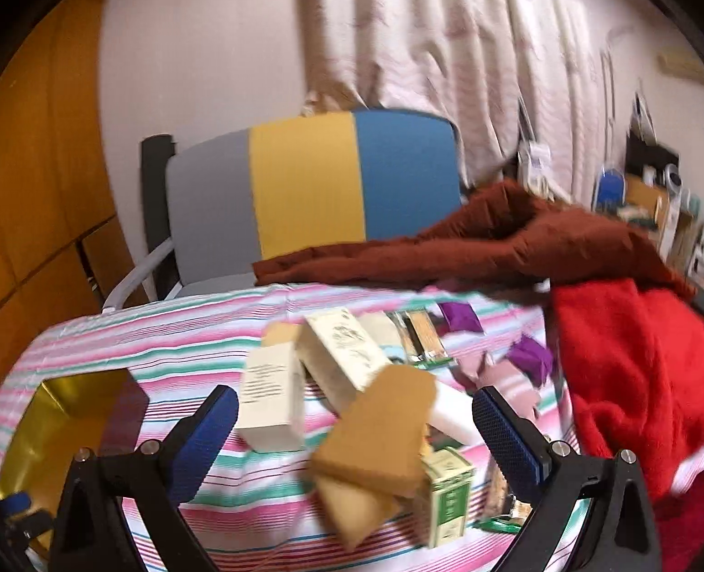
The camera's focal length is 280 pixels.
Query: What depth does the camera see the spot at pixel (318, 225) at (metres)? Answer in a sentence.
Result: In this image, the depth of the spot at pixel (318, 225) is roughly 0.942 metres.
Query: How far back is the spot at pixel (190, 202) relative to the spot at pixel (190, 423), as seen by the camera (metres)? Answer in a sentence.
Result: The depth of the spot at pixel (190, 202) minus the depth of the spot at pixel (190, 423) comes out to 0.818 metres.
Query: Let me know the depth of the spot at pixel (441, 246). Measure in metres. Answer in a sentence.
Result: The spot at pixel (441, 246) lies at roughly 0.409 metres from the camera.
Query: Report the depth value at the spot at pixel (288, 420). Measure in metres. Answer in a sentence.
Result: The depth of the spot at pixel (288, 420) is 0.195 metres.
